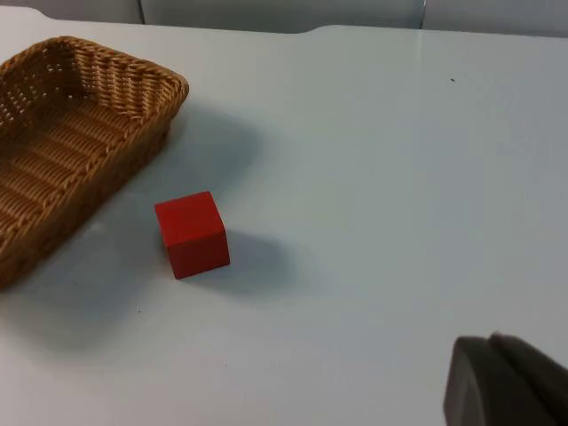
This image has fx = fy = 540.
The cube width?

4.8 centimetres

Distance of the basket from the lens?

60.2 centimetres

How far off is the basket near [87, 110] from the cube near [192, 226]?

25.8 centimetres

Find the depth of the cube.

43.0 centimetres

